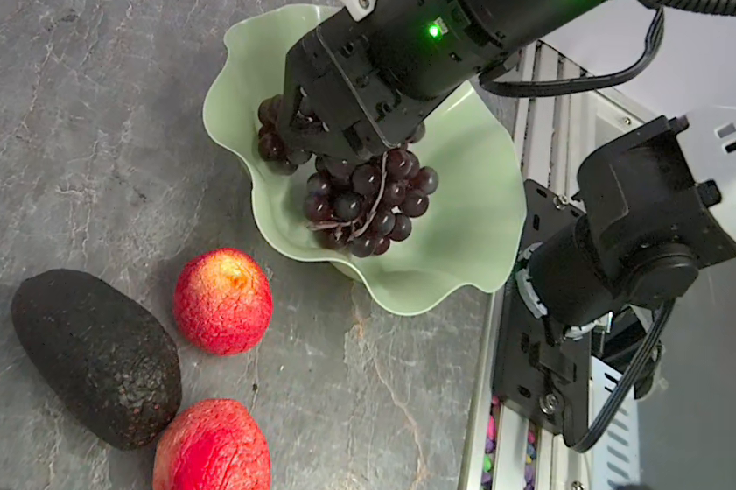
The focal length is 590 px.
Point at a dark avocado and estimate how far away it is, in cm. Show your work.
Location: (97, 346)
Opposite edges: (41, 273), (162, 429)
Span in the image = sqrt((162 - 41)**2 + (429 - 273)**2) = 197 px
Physical span ~ 8.9 cm
Distance = focal length * physical span / span in the image = 590 * 8.9 / 197 = 26.7 cm
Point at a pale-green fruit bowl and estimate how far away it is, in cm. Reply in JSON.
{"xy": [459, 251], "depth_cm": 38.4}
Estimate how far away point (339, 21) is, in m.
0.28
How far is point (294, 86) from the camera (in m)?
0.31
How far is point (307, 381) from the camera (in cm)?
34.3
